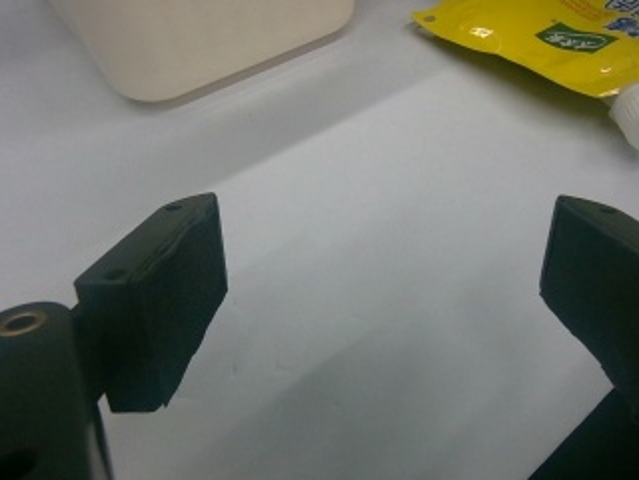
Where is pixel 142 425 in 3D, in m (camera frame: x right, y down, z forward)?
(-0.047, 0.049, 0.119)

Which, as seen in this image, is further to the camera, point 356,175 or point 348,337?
point 356,175

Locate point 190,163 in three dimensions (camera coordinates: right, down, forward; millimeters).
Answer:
(-52, -31, 182)

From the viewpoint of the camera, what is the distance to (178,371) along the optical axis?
83mm

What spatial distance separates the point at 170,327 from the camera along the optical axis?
0.08 metres

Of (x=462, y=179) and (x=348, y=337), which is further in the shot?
(x=462, y=179)

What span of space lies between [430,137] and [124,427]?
0.15m

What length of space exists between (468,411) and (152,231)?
90 mm

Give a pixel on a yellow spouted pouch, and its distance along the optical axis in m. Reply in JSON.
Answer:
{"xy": [594, 39], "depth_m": 0.191}

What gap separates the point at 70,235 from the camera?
164mm

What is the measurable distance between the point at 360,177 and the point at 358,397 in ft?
0.28

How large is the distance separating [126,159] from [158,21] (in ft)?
0.18

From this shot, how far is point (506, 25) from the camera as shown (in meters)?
0.21

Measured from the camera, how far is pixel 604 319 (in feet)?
0.26

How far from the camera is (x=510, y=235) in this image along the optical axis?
14.6cm

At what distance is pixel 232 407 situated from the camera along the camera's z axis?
0.12 m

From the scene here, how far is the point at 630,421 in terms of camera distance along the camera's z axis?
0.10m

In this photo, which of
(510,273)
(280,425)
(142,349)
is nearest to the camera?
(142,349)
